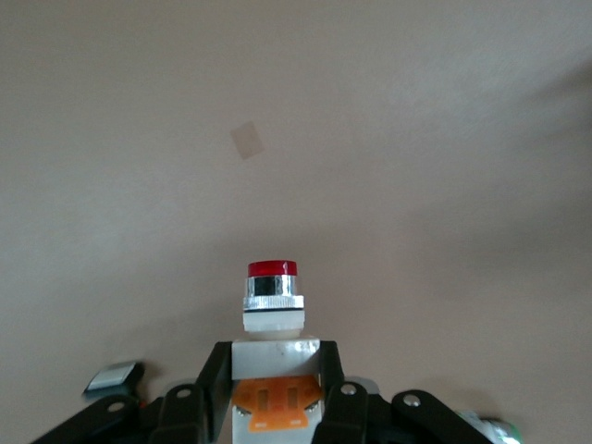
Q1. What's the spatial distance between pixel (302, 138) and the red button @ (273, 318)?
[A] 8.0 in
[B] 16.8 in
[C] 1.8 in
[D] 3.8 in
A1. A

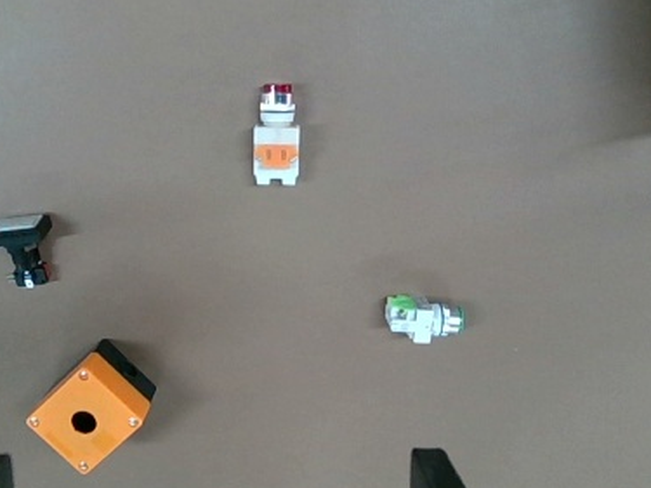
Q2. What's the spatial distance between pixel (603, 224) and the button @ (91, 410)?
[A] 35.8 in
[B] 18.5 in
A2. B

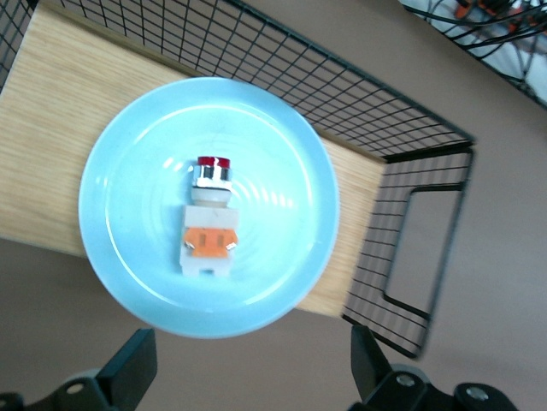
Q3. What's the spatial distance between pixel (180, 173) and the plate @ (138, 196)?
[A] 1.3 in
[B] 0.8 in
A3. A

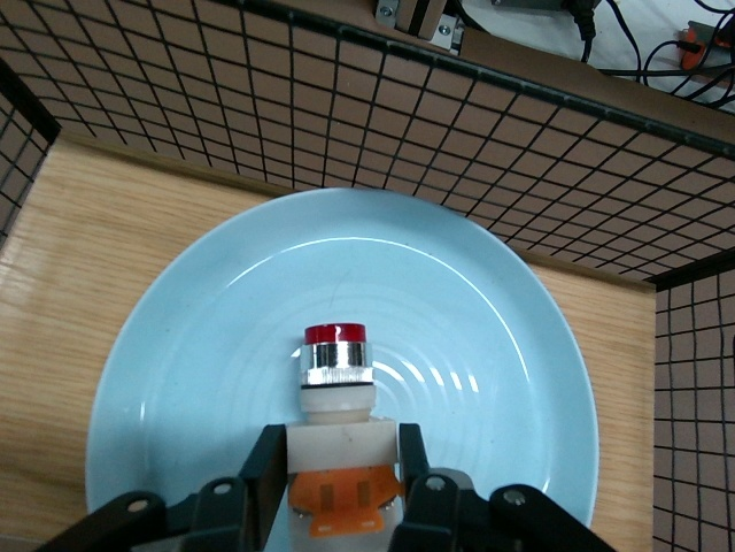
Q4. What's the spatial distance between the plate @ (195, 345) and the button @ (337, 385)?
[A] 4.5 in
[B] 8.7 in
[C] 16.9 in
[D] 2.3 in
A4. D

